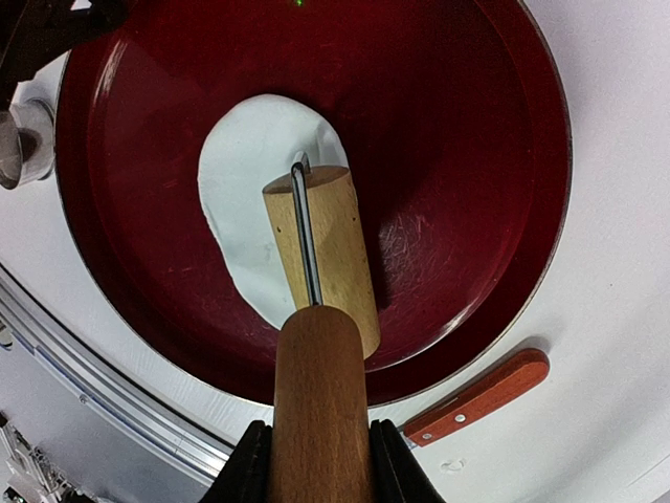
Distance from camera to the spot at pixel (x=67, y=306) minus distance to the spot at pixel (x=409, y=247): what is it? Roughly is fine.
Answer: It's 95 millimeters farther away.
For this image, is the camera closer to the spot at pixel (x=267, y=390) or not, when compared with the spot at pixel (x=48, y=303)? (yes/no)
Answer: yes
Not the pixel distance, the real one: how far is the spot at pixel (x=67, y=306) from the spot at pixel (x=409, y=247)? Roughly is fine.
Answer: The distance is about 317 millimeters.
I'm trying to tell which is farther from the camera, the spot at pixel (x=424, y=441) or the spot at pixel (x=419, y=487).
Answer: Farther: the spot at pixel (x=424, y=441)
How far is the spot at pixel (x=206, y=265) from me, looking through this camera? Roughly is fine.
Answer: Looks like 223 millimeters.
